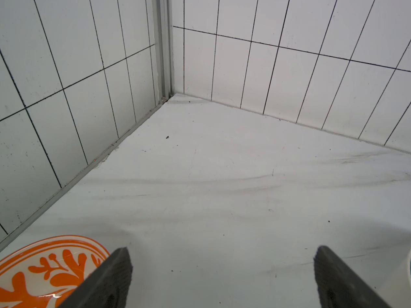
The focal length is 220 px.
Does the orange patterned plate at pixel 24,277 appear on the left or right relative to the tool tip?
Left.
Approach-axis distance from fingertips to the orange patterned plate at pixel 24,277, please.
4.5cm.
